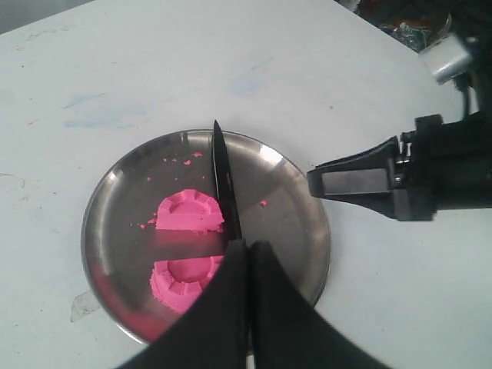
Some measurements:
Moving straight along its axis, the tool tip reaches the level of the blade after 312 millimeters.
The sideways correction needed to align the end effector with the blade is 26 millimeters to the left.
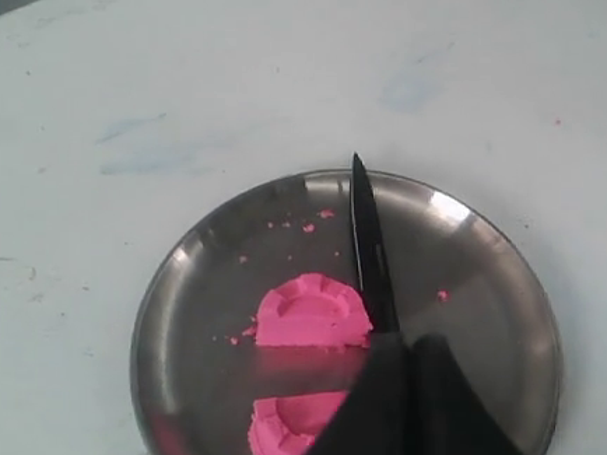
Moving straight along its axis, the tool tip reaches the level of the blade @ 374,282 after 316 millimeters.
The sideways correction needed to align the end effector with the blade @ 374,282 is 21 millimeters to the left.
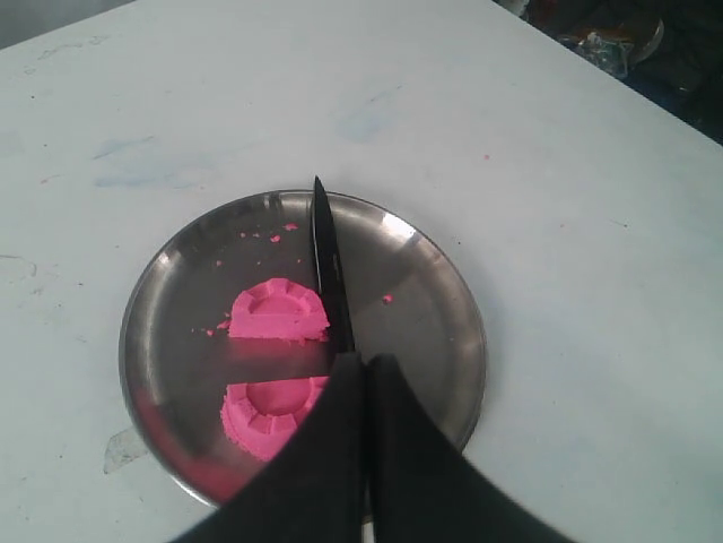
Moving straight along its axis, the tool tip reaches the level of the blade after 311 millimeters.
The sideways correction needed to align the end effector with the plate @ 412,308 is 41 millimeters to the right.
